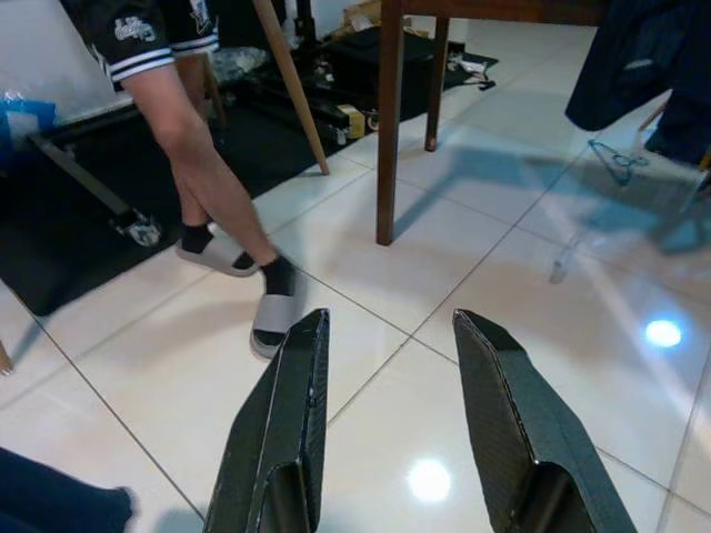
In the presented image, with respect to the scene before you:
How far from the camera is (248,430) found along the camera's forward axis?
0.076 meters

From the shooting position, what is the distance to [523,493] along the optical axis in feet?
0.234

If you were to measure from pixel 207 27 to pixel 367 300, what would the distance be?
71.2 centimetres

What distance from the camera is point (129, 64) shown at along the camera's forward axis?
0.785 meters

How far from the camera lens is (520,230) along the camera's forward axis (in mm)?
1407

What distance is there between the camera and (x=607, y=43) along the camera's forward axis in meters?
0.819

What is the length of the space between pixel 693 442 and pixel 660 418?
2.50 inches

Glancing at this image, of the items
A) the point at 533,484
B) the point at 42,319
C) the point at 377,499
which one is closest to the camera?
the point at 533,484

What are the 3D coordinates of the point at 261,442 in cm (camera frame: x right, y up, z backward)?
(-1.5, -2.9, -7.2)

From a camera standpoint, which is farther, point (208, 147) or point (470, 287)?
point (470, 287)

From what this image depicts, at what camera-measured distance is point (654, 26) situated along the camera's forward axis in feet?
2.530

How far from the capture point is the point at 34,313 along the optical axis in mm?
1187

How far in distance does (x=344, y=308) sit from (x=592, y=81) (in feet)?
2.408

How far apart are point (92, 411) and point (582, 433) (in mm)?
1127

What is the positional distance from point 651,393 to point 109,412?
1.166 metres

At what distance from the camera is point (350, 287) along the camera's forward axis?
4.015 feet

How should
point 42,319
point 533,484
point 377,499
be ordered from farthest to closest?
point 42,319 > point 377,499 > point 533,484

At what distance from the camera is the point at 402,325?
3.670 feet

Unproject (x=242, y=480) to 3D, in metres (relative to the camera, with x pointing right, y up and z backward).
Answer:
(-0.017, -0.033, -0.067)

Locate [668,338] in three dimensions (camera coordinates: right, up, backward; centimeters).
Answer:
(75.3, -18.7, -108.9)

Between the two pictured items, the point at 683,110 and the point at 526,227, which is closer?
the point at 683,110
